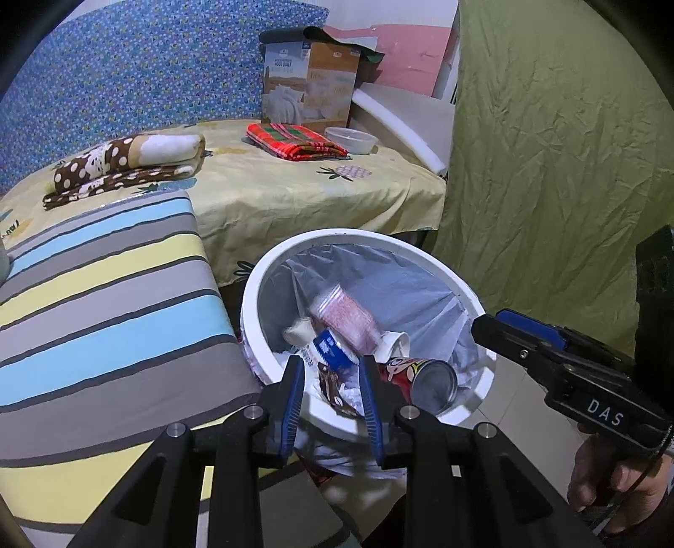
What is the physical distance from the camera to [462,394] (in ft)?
0.60

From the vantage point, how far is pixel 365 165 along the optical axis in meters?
0.82

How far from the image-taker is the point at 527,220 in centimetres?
68.5

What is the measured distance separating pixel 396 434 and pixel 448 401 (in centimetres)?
15.5

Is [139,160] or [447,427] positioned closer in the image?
[447,427]

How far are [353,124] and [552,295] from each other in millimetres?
1206

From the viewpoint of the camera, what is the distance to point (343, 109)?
1022mm

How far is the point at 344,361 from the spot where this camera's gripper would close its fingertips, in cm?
9.9

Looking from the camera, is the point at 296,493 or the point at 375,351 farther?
the point at 375,351

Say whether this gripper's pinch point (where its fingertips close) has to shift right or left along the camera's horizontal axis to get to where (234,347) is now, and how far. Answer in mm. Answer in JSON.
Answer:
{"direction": "left", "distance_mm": 71}

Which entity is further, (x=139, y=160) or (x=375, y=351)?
(x=139, y=160)

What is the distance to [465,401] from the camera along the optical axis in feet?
0.55

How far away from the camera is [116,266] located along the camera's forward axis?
193 mm

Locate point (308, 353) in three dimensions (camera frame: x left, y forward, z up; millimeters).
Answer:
(23, 236, -53)

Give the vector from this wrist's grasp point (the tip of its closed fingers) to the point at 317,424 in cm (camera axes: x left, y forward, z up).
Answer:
(1.0, 1.4, -4.4)

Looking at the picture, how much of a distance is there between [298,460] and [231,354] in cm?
8.4

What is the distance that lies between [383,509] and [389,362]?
503 millimetres

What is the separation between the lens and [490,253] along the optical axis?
815 mm

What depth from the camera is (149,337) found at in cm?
15.7

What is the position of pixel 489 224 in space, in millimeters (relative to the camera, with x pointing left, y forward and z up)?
(-552, 779, 254)

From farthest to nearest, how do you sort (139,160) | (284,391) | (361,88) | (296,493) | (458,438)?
(361,88)
(139,160)
(296,493)
(284,391)
(458,438)

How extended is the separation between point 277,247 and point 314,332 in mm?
93

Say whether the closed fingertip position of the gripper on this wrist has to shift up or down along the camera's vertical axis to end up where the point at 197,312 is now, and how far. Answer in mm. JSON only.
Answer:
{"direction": "up", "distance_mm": 22}

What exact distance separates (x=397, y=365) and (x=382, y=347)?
0.128ft

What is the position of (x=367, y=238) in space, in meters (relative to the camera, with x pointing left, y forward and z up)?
(-0.041, 0.306, 0.069)

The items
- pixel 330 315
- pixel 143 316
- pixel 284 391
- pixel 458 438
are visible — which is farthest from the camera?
pixel 330 315

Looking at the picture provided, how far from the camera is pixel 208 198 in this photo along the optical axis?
0.46 meters
